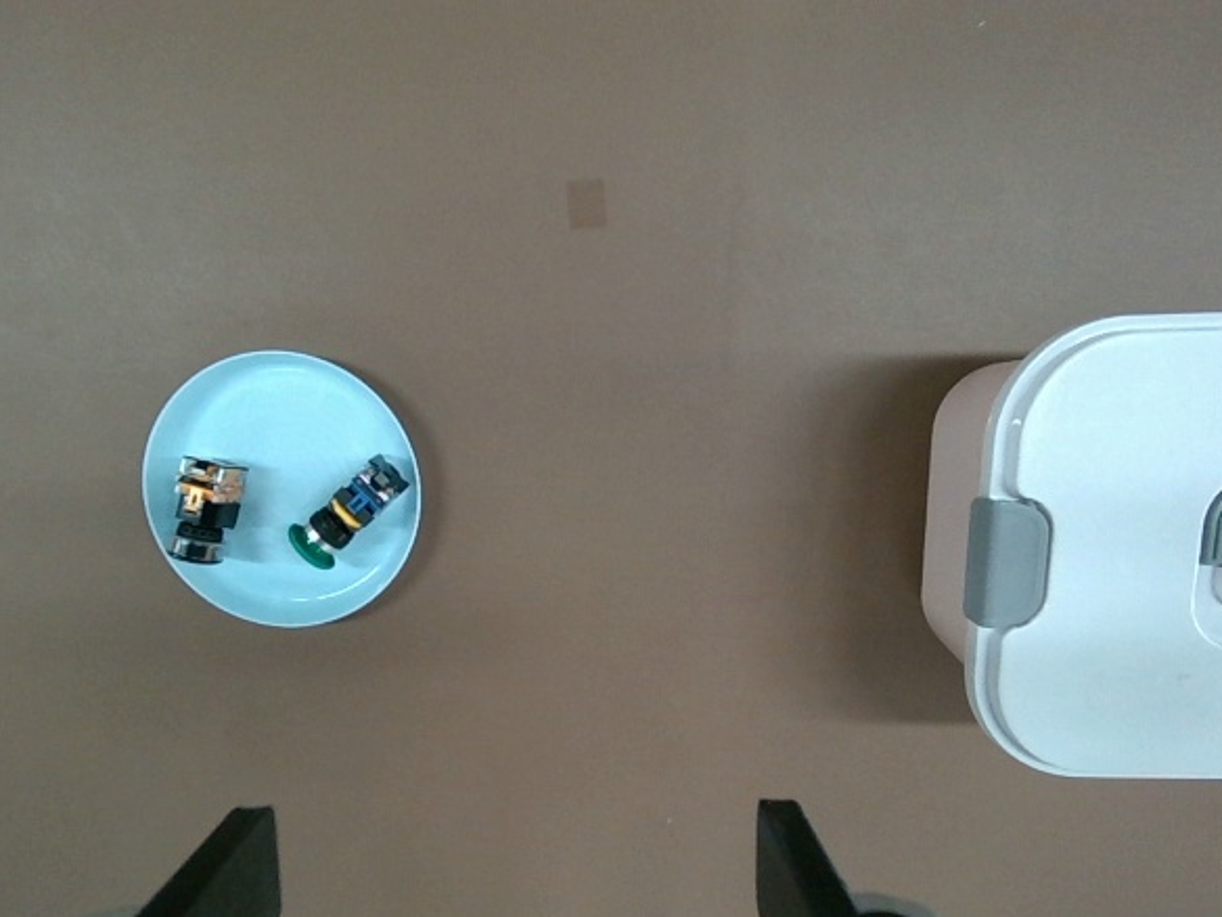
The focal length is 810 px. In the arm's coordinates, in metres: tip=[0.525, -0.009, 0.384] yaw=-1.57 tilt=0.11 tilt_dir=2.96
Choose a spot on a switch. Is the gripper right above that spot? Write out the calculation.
Switch: pixel (208, 509)
Going straight down, the gripper lands at: (571, 491)
Gap right in the image: about -0.232 m
Gap up in the image: about -0.002 m
Image right, in the arm's axes = (cos(yaw), sin(yaw)) = (cos(-1.57), sin(-1.57)) = (0.001, -1.000)
Image up, in the arm's axes = (-sin(yaw), cos(yaw)) = (1.000, 0.001)
Move = gap right * image right + gap up * image up = -0.232 * (0.001, -1.000) + (-0.002) * (1.000, 0.001) = (-0.002, 0.232) m
Target = tip + move = (0.525, -0.009) + (-0.002, 0.232) = (0.523, 0.223) m
Length of the move = sqrt((-0.002)^2 + 0.232^2) = 0.232 m
Lined up (within 0.02 m)? 0.232 >= 0.02, so no
